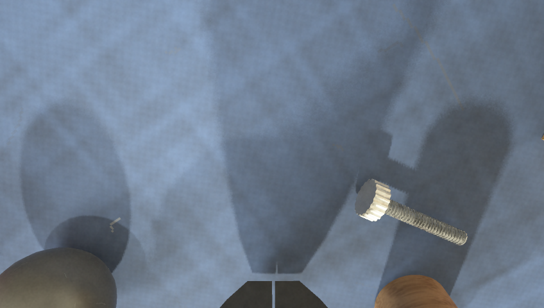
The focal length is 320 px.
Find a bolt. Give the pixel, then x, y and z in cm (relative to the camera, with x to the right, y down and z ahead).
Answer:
(378, 201), at (3.1, 1.4, 9.1)

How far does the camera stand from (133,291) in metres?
0.115

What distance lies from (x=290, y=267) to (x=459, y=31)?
0.294 ft

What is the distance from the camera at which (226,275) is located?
0.370 feet

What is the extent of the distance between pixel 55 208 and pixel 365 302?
11.2 centimetres

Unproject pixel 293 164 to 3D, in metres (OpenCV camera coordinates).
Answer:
(0.007, 0.003, 0.100)

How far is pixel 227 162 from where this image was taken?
3.94 inches

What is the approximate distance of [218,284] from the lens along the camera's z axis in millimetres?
114

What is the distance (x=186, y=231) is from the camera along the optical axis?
108 millimetres

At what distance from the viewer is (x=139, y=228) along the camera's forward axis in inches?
4.23

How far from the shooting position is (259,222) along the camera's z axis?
10.6 cm

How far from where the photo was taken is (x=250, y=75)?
0.092m

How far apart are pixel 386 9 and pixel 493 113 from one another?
45 millimetres

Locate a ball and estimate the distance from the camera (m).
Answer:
[58,281], 0.086 m

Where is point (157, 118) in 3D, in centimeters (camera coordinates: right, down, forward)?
(-3.5, -1.1, 9.6)

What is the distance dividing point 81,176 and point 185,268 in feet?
0.153
